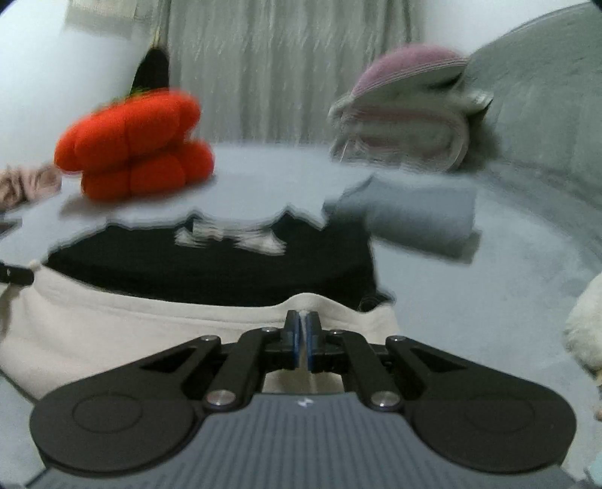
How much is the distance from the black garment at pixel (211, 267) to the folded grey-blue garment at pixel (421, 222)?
around 23.4 centimetres
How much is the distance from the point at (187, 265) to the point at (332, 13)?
around 233.5 centimetres
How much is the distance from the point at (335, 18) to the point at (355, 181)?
around 192.6 centimetres
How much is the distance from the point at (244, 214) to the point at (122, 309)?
around 27.2 centimetres
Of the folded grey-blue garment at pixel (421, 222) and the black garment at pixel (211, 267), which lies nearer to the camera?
the black garment
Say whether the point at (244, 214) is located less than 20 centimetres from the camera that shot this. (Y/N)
N
